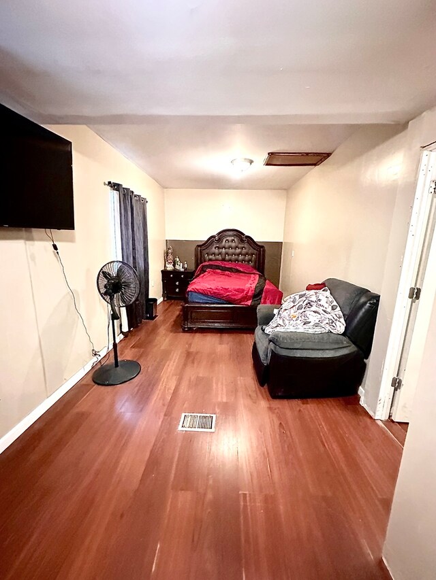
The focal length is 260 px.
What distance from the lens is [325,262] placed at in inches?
123

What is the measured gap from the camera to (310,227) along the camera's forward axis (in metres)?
3.76

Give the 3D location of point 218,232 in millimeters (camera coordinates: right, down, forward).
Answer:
(7, -1246, 5586)

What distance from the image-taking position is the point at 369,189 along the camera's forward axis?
88.2 inches

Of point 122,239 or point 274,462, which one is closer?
point 274,462

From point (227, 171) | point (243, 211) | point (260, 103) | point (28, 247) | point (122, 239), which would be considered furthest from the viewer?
point (243, 211)

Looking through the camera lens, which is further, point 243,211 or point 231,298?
point 243,211

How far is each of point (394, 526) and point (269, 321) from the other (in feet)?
5.97

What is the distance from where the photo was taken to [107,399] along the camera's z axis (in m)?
2.20

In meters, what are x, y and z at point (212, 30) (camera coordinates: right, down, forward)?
(-0.02, -1.00, 1.00)

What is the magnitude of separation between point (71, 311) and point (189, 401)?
133cm

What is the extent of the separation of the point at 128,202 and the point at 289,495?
3367 millimetres

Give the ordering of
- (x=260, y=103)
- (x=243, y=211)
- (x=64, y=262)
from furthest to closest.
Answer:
(x=243, y=211) → (x=64, y=262) → (x=260, y=103)

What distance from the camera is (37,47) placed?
112cm

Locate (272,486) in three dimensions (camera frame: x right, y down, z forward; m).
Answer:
(0.31, 1.11, 1.46)

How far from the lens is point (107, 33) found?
103 centimetres

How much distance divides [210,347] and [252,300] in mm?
969

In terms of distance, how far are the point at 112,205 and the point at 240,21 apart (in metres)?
2.55

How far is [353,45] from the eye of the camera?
107 centimetres

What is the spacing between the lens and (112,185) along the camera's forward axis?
299cm

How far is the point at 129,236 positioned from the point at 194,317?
1.43 meters

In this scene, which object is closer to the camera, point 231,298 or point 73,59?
point 73,59

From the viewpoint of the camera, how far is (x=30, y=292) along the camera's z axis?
187cm
